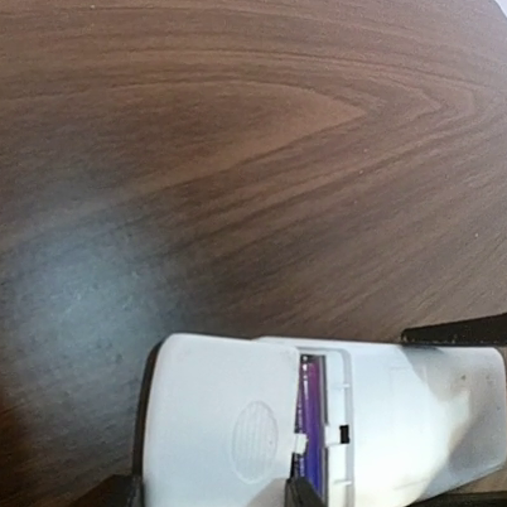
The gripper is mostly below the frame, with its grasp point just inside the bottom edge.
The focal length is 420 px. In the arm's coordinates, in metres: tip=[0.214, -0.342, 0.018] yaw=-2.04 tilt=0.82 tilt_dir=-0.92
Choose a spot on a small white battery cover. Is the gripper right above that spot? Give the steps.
Small white battery cover: pixel (221, 438)
Spot straight below the gripper: (213, 497)
Error right in the image ≈ 0.000 m
Error up in the image ≈ 0.015 m
Image right, in the arm's axes = (cos(yaw), sin(yaw)) = (cos(-2.04), sin(-2.04)) = (-0.452, -0.892)
Image up, in the arm's axes = (-sin(yaw), cos(yaw)) = (0.892, -0.452)
Move = error right × image right + error up × image up = 0.000 × (-0.452, -0.892) + 0.015 × (0.892, -0.452) = (0.013, -0.007) m
New position = tip + move = (0.214, -0.342) + (0.013, -0.007) = (0.227, -0.349) m
Length of the move = √(0.013² + (-0.007)²) = 0.015 m
Lined up (within 0.02 m)? 0.015 < 0.02, so yes
